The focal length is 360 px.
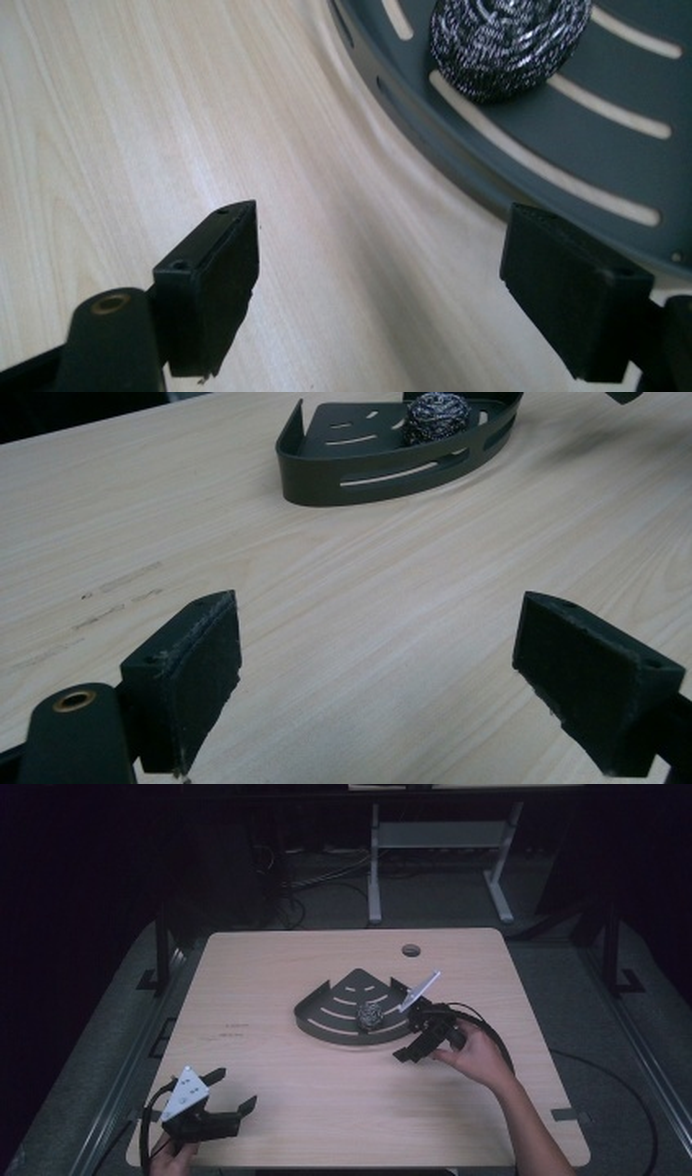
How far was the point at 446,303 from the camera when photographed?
0.498 feet

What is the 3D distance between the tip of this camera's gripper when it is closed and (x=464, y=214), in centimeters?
6.4

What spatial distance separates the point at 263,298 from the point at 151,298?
0.098 metres

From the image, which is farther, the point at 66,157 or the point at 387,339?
the point at 66,157

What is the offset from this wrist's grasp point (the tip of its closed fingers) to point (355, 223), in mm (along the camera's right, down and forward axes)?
(-4, 6, 51)

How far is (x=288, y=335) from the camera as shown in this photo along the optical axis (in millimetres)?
156

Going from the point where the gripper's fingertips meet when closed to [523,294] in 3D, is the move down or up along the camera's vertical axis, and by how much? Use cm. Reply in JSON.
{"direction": "down", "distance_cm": 1.8}

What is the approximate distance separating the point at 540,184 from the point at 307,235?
0.352 feet

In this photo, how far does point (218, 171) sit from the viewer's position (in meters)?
0.175

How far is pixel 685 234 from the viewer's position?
0.147m

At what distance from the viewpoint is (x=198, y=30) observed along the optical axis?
0.193 meters

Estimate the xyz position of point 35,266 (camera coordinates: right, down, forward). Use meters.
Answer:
(-0.153, 0.035, 0.174)

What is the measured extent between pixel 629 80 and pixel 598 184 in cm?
5.4

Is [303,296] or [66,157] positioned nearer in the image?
[303,296]

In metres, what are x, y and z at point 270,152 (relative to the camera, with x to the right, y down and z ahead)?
(-0.037, -0.021, 0.174)

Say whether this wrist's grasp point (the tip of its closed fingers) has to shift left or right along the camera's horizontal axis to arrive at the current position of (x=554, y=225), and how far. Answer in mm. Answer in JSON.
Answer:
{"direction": "right", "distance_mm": 39}

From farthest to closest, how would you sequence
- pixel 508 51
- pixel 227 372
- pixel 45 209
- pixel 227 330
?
pixel 45 209
pixel 227 372
pixel 508 51
pixel 227 330

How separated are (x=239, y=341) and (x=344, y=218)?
0.072 m

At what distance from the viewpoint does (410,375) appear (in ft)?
0.484

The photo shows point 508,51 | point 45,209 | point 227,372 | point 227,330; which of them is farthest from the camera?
point 45,209

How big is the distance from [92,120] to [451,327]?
0.207 m

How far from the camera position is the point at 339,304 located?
15.6 centimetres

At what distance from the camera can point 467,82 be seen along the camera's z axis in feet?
0.502

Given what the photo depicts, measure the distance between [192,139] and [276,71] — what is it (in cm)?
5.6

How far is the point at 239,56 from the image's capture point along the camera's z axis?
187 mm

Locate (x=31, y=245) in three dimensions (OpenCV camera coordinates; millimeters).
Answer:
(-157, 25, 176)

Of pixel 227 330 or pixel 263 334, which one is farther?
pixel 263 334
